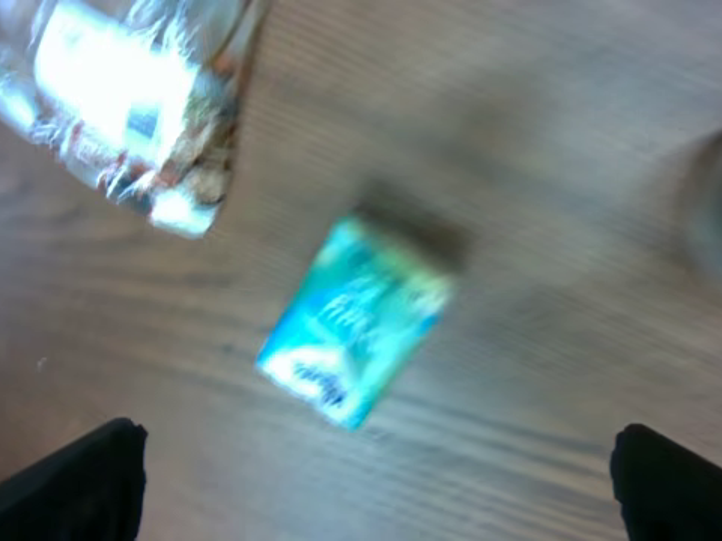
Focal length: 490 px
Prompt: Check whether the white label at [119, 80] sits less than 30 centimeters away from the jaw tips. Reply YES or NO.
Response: YES

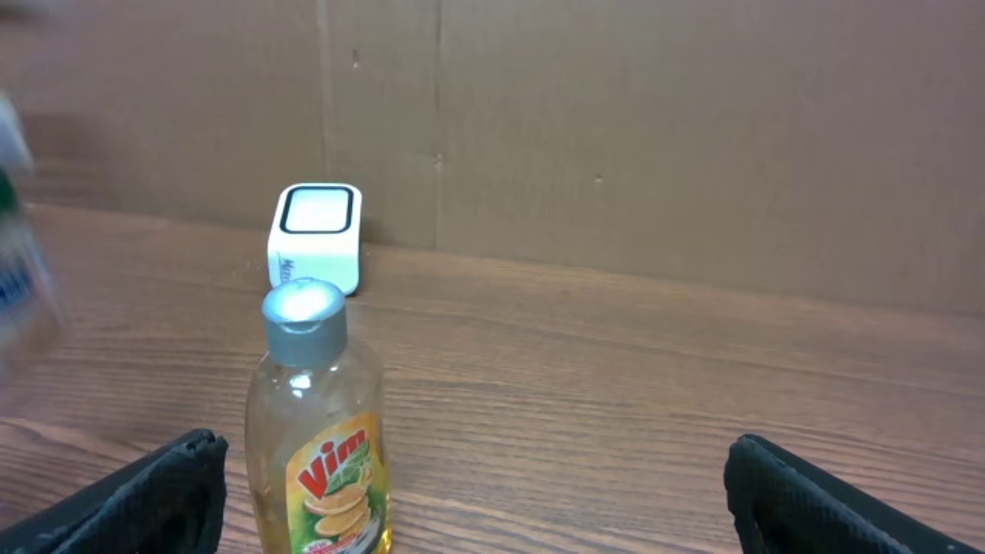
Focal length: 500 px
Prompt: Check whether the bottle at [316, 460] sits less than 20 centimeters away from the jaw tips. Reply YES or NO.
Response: YES

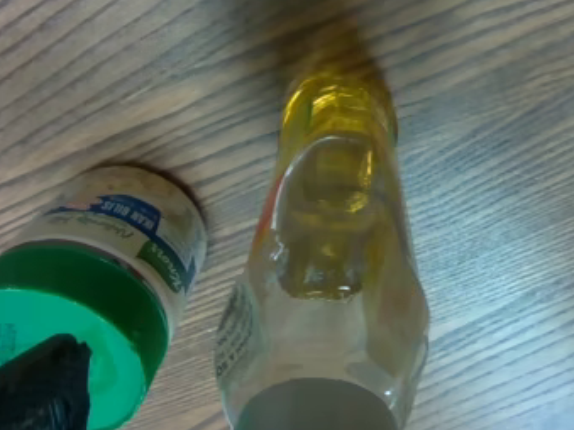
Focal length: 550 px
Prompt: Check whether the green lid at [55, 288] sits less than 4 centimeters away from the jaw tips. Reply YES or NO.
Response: NO

